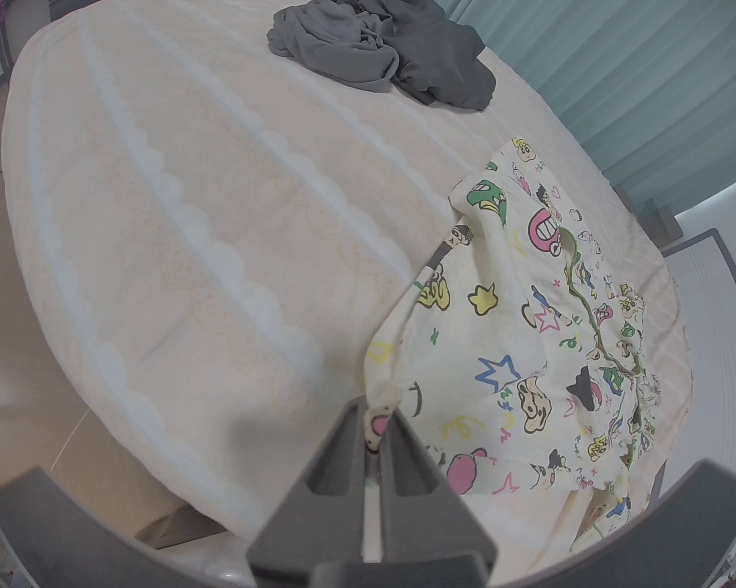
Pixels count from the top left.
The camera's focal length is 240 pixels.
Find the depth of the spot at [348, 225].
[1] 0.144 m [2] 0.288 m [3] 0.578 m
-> 1
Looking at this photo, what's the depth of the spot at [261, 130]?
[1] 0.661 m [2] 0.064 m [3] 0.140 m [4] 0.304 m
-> 3
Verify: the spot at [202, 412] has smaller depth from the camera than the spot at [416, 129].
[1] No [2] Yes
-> 2
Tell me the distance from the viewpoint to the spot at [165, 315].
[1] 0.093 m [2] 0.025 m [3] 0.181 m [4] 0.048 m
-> 1
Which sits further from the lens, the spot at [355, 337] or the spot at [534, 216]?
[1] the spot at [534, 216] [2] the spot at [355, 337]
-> 1
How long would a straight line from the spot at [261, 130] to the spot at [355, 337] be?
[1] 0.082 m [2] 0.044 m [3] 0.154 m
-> 3
